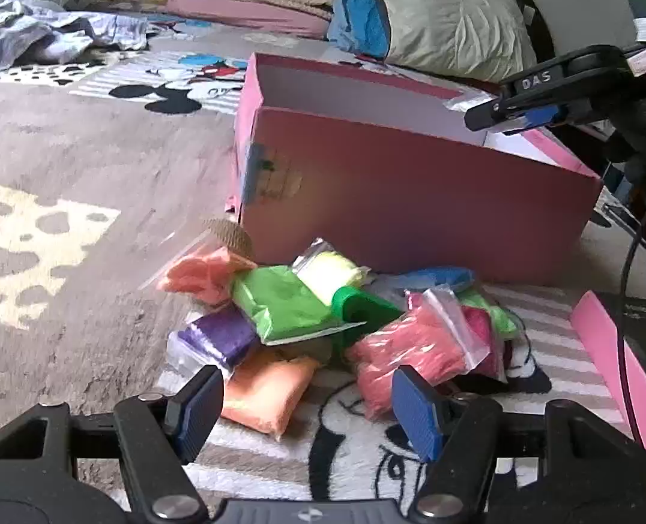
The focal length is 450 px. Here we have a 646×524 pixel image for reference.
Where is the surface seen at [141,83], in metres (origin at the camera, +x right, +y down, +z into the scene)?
(-0.262, -0.261, 0.581)

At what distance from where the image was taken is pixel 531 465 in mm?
201

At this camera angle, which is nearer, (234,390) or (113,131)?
(234,390)

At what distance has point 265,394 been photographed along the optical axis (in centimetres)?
20.1

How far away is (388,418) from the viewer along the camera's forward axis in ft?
0.711

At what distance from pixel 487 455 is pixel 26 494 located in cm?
8.1

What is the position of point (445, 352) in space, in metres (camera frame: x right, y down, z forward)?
(0.058, 0.043, 0.206)

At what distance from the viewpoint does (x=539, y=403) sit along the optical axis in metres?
0.245

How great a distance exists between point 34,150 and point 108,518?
425mm

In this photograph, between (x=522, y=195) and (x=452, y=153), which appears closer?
(x=452, y=153)

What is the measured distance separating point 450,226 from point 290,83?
0.226 meters

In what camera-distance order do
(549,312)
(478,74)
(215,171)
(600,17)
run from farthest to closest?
(600,17)
(478,74)
(215,171)
(549,312)

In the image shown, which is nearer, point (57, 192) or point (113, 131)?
point (57, 192)

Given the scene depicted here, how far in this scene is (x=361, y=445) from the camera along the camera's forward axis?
7.93 inches

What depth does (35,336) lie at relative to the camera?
0.662 ft

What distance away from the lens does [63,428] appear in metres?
0.076

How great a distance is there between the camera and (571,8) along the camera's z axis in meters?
1.538

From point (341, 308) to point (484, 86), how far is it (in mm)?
1241

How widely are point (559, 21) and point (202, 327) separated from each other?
81.69 inches

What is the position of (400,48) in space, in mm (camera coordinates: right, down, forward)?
(213, -576, 1108)

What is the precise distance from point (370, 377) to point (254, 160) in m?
0.140

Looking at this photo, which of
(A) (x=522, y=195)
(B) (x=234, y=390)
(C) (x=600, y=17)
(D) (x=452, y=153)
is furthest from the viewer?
(C) (x=600, y=17)

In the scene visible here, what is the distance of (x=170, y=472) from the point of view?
6.7 centimetres
